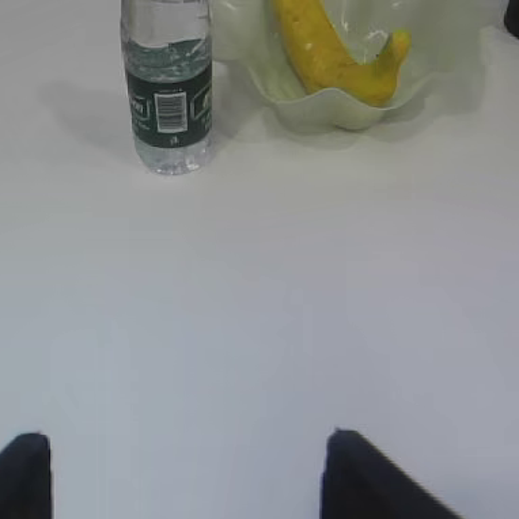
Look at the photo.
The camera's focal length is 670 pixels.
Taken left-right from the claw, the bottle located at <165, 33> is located 1.0cm to the left.
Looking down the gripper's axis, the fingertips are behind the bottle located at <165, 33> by 33.8cm.
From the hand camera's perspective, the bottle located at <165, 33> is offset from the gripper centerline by 8.0cm up.
